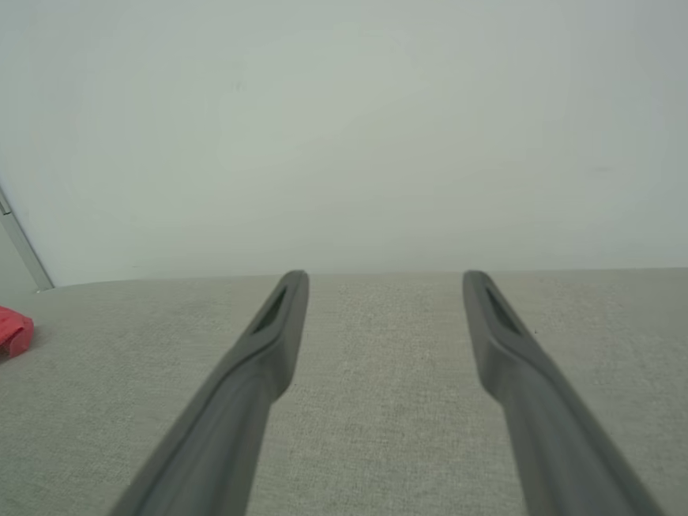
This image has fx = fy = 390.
the surface at <574, 410> or the surface at <199, 302> nearer camera: The surface at <574, 410>.
farther target (the surface at <550, 65>, the surface at <378, 134>): The surface at <378, 134>.
farther object (the surface at <644, 160> | the surface at <251, 271>): The surface at <251, 271>.
the surface at <224, 193> distance to camera: 29.0 in.
